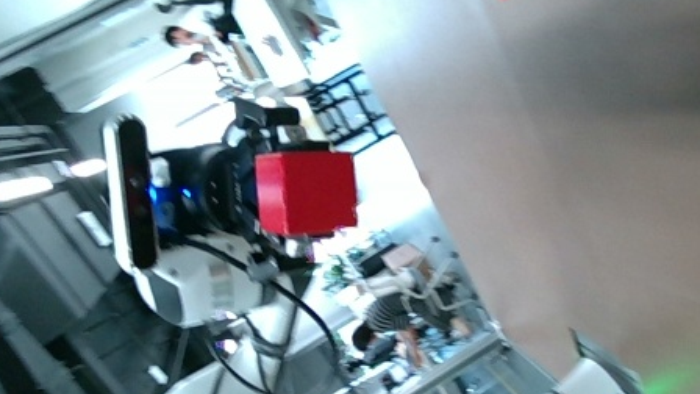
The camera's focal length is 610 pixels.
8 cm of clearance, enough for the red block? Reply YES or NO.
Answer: YES
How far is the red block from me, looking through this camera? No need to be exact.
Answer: 37 cm
